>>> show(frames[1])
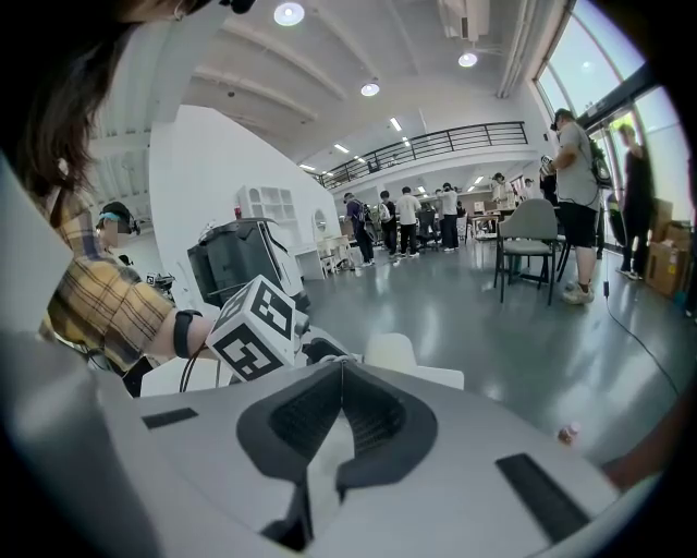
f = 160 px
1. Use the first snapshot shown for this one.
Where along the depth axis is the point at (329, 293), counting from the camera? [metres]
approximately 2.01 metres
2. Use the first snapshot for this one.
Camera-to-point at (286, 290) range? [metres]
approximately 1.35 metres
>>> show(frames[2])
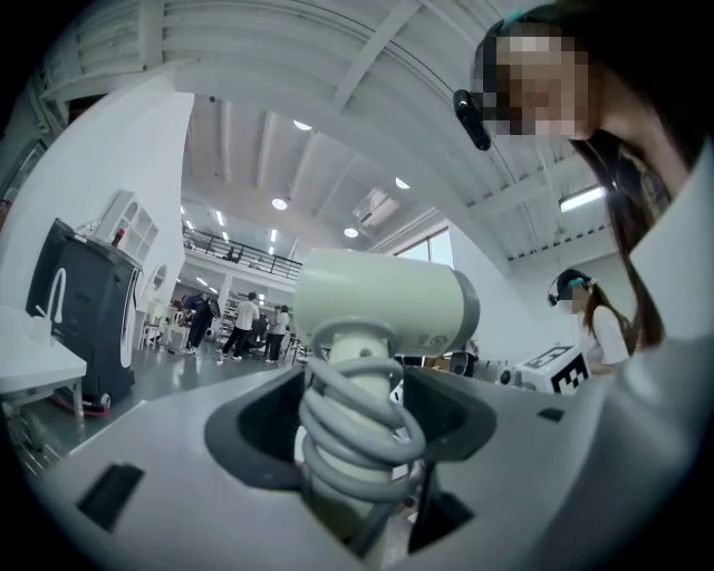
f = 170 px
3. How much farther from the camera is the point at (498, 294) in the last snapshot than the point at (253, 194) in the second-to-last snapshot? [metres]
0.51 metres
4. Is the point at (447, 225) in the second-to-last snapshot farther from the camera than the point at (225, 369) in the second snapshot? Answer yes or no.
yes
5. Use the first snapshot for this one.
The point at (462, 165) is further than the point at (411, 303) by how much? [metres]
approximately 1.57 metres
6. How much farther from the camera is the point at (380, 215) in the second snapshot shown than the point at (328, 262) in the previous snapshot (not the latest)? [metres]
1.55 metres
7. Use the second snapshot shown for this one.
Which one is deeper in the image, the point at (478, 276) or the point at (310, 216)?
the point at (310, 216)
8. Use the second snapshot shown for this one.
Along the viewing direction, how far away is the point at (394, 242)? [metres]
approximately 4.84 metres
